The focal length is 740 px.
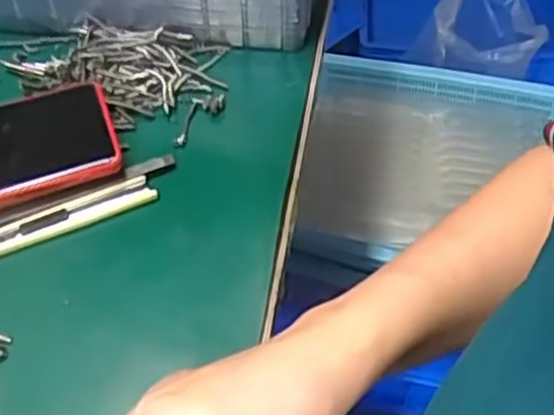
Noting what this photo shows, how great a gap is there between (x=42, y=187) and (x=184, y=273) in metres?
0.100

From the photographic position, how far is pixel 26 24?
1.772ft

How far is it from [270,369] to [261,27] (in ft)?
0.951

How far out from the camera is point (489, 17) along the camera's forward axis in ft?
4.006

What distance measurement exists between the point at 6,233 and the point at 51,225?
0.083ft

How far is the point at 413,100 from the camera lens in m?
0.886

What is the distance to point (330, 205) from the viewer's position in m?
0.786

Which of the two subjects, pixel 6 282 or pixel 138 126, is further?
pixel 138 126

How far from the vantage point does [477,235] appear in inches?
13.96

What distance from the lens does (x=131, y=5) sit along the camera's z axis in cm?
52.2

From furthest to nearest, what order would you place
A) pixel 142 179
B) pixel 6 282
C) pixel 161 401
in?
pixel 142 179 > pixel 6 282 > pixel 161 401

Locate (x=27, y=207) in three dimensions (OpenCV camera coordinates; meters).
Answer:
(-0.147, 0.000, 0.437)

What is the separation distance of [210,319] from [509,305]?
188 millimetres

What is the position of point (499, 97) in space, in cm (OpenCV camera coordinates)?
(26.5, -13.1, 86.9)

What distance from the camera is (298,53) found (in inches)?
21.01

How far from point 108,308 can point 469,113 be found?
58.3 cm

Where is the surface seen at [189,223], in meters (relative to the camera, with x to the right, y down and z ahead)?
(-0.052, 0.009, 0.443)

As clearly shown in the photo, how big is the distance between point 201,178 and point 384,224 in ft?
1.176

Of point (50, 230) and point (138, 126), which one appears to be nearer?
point (50, 230)

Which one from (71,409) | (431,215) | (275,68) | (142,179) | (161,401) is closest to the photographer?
(161,401)

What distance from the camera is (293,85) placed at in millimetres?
513

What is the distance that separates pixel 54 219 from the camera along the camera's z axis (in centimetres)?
43.7
